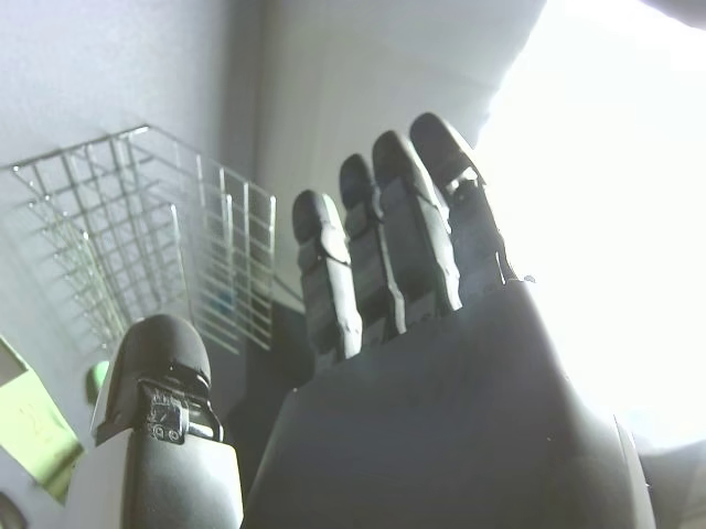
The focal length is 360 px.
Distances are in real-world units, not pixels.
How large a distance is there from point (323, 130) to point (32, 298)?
1.138ft

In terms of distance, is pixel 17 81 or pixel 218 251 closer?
pixel 17 81

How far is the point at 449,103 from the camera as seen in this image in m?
0.398

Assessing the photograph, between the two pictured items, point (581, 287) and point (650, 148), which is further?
point (581, 287)

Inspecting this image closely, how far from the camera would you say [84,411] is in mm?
436

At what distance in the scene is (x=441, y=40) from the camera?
36.7 cm

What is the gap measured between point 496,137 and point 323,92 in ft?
0.690

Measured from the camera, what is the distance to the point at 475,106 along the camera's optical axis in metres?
0.394

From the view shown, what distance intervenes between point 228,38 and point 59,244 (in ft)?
0.847

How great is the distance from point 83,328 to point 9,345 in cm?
7.1

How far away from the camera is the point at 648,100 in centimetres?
35.1

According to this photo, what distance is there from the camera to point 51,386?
37.4 centimetres

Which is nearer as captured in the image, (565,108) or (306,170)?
(565,108)

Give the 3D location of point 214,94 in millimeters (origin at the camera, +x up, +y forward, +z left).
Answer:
(194, 384, 171)

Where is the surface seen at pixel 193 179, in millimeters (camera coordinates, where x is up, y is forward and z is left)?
(101, 377, 189)

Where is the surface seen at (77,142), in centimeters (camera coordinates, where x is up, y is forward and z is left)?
(10.7, 28.4, 23.9)

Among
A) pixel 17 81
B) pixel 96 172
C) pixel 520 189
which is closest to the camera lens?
pixel 17 81

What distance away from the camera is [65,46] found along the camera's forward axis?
24.5 cm

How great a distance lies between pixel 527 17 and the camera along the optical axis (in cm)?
33.8

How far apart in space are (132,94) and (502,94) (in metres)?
0.355

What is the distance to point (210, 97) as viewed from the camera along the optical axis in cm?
38.2

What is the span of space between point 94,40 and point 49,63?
0.122ft

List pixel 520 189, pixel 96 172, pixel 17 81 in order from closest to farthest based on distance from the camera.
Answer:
pixel 17 81, pixel 96 172, pixel 520 189
